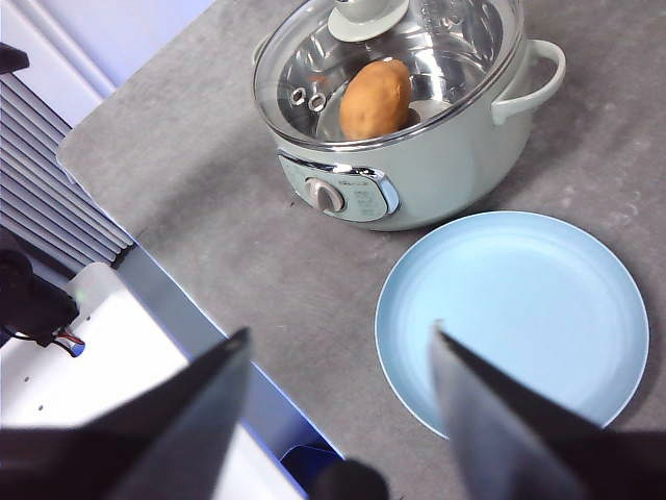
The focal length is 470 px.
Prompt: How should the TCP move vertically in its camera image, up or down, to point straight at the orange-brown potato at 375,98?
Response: up

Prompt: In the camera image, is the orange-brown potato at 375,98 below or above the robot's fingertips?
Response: above

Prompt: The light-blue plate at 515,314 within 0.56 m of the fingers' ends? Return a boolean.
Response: true

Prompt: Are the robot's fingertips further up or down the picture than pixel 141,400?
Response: up

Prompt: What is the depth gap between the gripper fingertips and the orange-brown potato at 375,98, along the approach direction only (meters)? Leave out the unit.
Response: 0.334

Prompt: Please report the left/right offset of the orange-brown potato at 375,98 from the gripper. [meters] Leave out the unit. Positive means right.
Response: 0.032

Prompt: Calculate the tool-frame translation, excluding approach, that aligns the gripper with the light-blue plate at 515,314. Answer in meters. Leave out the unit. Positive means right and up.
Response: 0.143, -0.117

